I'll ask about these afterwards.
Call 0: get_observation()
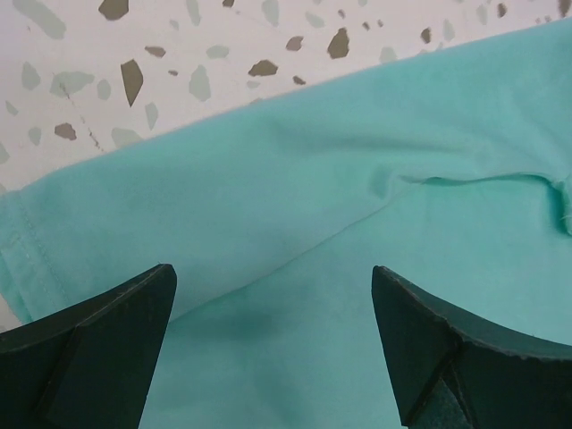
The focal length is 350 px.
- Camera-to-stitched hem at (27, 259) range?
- 175 mm.
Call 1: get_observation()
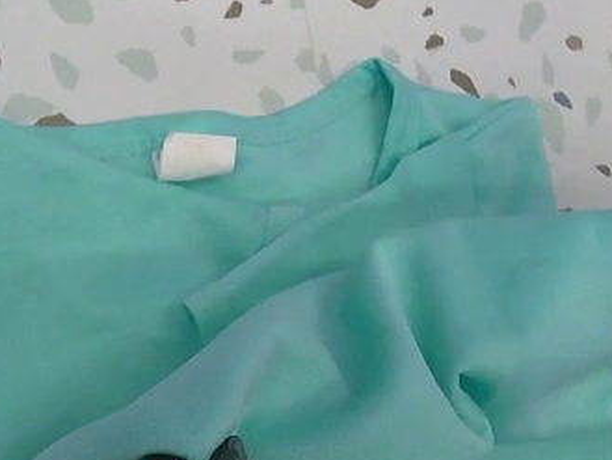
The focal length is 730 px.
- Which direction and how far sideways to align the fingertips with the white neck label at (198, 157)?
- Left: 6 mm.
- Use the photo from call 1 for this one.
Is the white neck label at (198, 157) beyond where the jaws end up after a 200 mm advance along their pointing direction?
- No.
